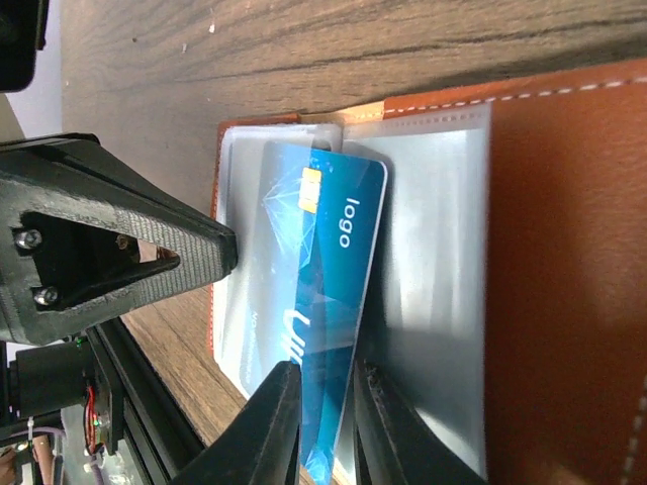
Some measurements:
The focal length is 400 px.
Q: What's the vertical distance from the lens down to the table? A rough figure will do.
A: The lens's height over the table is 3in.
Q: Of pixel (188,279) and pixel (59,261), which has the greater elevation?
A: The one that's higher is pixel (59,261).
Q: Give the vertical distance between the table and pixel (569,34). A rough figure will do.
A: Measured up from the table, pixel (569,34) is at 0in.
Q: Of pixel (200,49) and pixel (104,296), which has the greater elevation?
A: The one that's higher is pixel (104,296).
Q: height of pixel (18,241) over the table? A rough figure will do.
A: Pixel (18,241) is 3in above the table.
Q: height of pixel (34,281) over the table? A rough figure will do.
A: Pixel (34,281) is 3in above the table.
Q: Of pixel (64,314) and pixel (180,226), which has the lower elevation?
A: Of pixel (64,314) and pixel (180,226), pixel (180,226) is lower.
